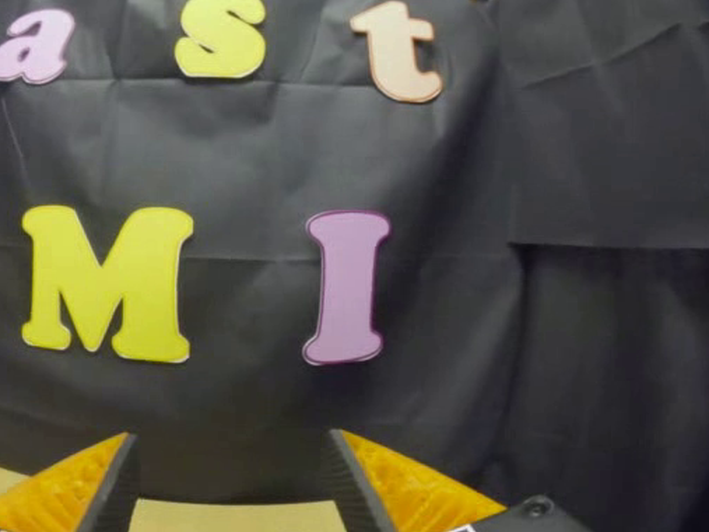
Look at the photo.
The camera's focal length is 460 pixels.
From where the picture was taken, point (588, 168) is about 87.3 centimeters away.
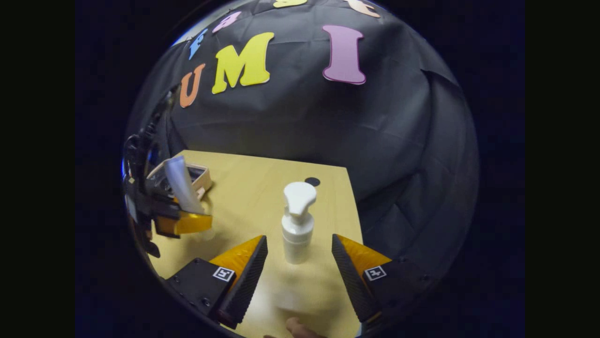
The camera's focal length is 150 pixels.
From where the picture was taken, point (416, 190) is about 65.6 centimeters away.
